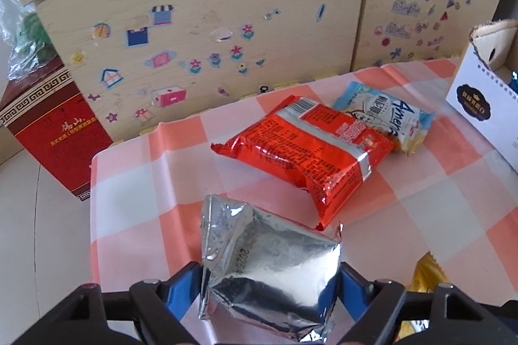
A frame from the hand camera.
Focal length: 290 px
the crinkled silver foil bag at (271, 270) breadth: 0.067 metres
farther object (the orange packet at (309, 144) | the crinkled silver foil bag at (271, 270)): The orange packet
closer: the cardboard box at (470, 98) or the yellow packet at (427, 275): The yellow packet
